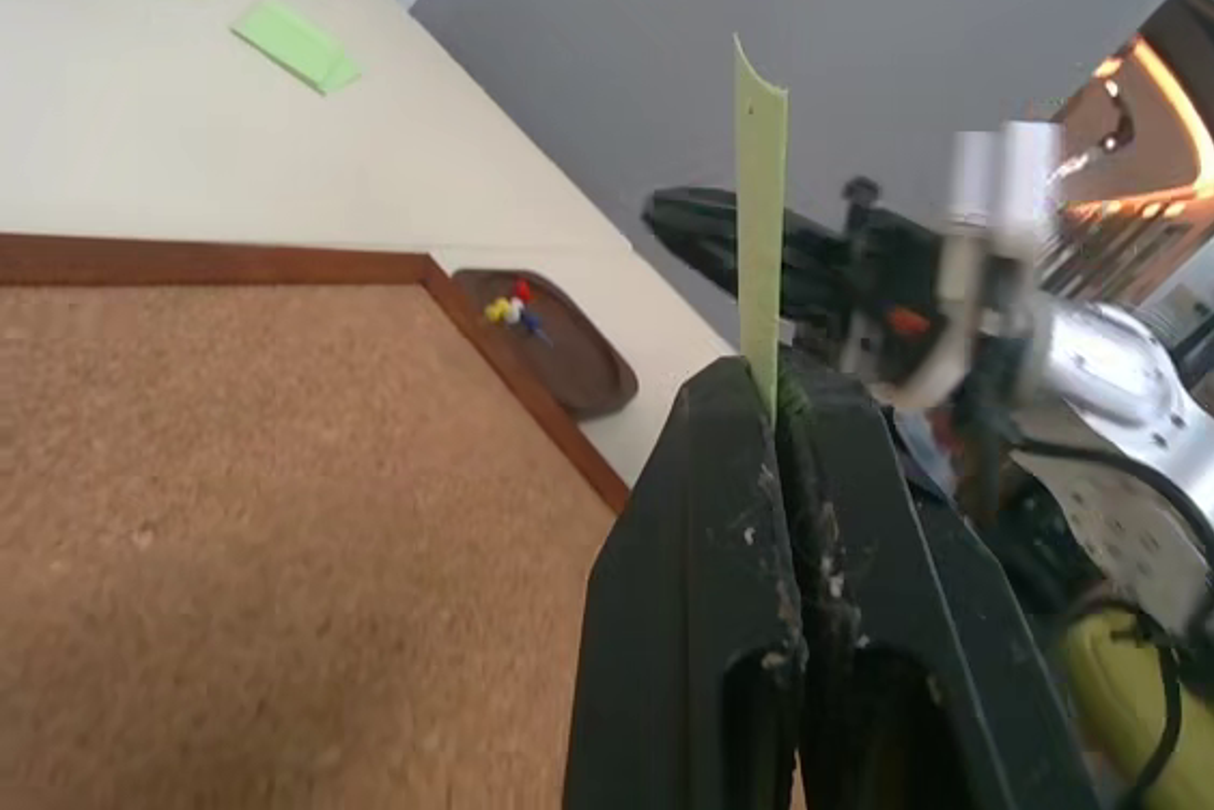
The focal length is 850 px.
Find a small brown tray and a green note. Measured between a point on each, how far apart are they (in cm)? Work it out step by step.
Small brown tray: at (582, 367), depth: about 39.8 cm
Green note: at (274, 29), depth: about 49.7 cm
Difference across the image: about 27.6 cm
Depth difference = 49.7 - 39.8 = 9.9 cm
Distance = sqrt(difference across the image^2 + depth difference^2) = sqrt(27.6^2 + 9.9^2) = 29.3 cm
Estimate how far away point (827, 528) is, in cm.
6.3
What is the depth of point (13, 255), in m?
0.215
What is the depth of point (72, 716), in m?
0.148
